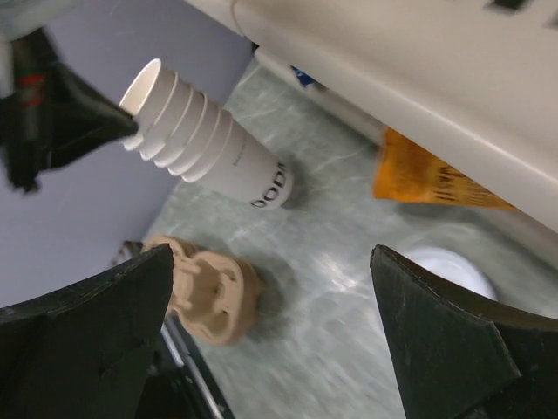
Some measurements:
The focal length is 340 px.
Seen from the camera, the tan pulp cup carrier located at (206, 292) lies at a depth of 45.5 cm.
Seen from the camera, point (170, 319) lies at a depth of 56.2 cm.
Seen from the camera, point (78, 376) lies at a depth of 8.1 cm.
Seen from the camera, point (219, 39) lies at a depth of 53.3 cm.
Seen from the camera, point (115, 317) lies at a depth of 9.7 cm.
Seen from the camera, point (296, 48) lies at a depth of 19.0 cm.
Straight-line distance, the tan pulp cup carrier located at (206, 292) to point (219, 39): 38.4 cm.
